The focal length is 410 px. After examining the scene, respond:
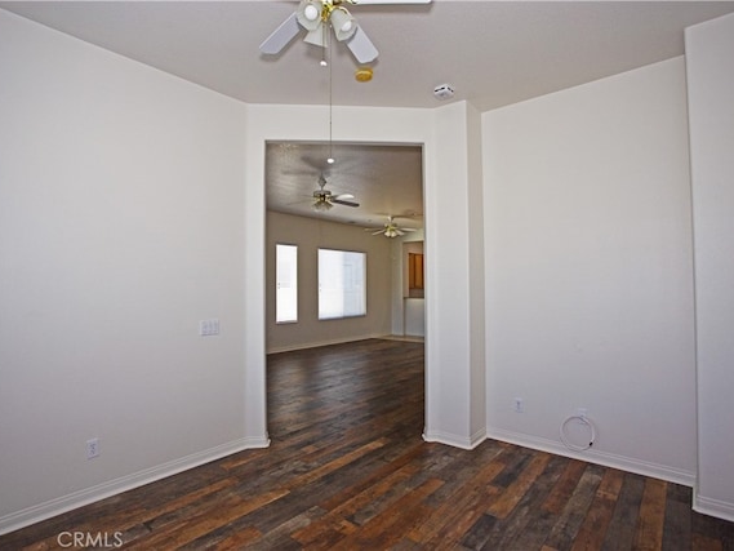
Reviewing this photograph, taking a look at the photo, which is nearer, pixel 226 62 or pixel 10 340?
pixel 10 340

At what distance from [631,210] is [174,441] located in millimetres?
3623

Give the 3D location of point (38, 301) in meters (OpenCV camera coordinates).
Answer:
(-1.86, 0.15, 2.25)

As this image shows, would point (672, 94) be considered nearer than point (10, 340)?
No

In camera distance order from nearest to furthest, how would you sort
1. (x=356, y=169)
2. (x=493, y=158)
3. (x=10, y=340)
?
(x=10, y=340)
(x=493, y=158)
(x=356, y=169)

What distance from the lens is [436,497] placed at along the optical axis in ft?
8.37

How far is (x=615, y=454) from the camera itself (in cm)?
302

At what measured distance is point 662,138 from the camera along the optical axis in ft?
9.42

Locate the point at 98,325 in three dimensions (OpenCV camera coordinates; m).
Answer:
(-1.66, 0.31, 2.48)

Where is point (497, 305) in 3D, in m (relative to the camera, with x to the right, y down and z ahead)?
(1.12, 0.25, 3.58)

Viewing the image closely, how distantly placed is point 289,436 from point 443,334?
1.59 m

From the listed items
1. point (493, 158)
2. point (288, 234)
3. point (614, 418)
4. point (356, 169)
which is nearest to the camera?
point (614, 418)

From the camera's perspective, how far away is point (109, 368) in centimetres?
253

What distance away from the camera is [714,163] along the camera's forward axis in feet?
8.04

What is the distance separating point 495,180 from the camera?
3599 millimetres

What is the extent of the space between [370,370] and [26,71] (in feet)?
17.0

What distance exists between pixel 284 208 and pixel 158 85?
477 centimetres

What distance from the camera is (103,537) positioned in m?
2.09

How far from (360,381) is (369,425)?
176 cm

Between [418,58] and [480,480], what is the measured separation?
2.85 meters

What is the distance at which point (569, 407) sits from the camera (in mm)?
3225

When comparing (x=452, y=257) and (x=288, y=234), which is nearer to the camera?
(x=452, y=257)

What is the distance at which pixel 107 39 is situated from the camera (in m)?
2.42
